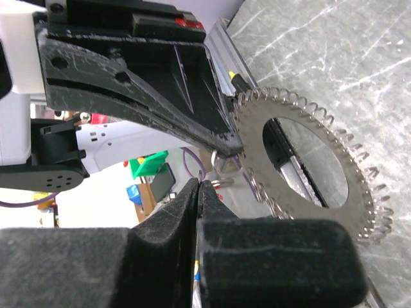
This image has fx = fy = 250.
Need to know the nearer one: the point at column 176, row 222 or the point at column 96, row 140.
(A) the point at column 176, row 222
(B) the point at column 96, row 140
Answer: A
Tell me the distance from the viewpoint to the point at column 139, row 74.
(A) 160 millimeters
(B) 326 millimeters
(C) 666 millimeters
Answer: A
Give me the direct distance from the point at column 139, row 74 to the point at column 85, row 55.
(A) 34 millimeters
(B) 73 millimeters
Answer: A
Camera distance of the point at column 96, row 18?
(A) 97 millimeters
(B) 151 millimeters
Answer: B
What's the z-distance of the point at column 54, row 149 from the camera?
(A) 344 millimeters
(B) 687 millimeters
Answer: A
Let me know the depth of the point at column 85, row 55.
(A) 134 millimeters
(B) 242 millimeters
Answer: A
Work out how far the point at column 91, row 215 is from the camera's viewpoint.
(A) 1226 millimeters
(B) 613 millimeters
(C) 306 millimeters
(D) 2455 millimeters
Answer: D
